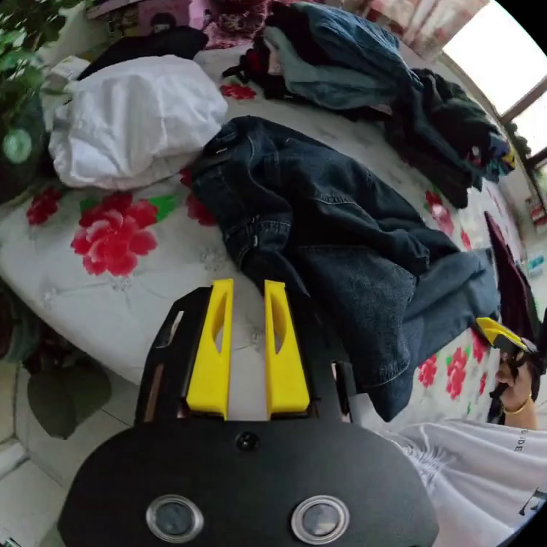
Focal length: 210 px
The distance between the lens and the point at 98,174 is 19cm.
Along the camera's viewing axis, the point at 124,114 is 19cm out.
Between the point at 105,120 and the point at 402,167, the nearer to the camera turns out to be the point at 105,120.
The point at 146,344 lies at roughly 23cm from the camera.
